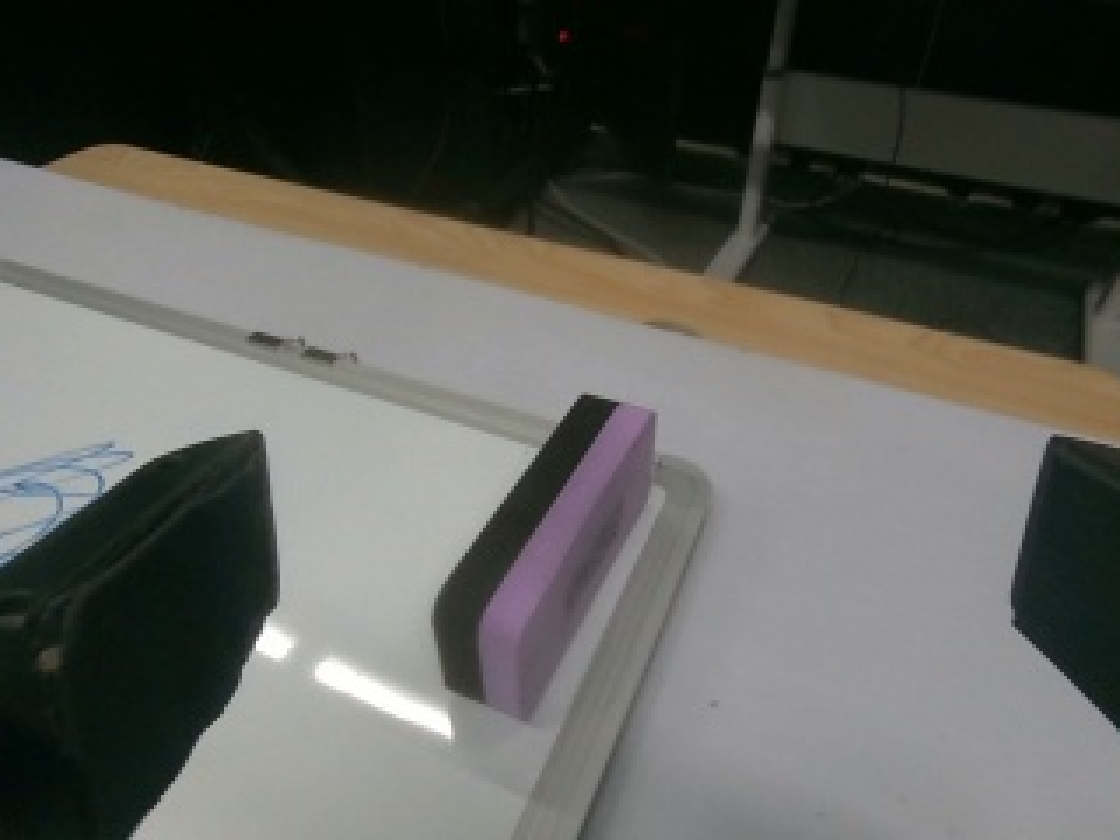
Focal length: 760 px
Query: Sweeping your eyes across from the left edge, would the blue scribble be seen before or after the midpoint?
Result: before
Query: If this photo were mirrored top-to-bottom, would the blue scribble appear on the left or right of the purple-and-black eraser?
Result: left
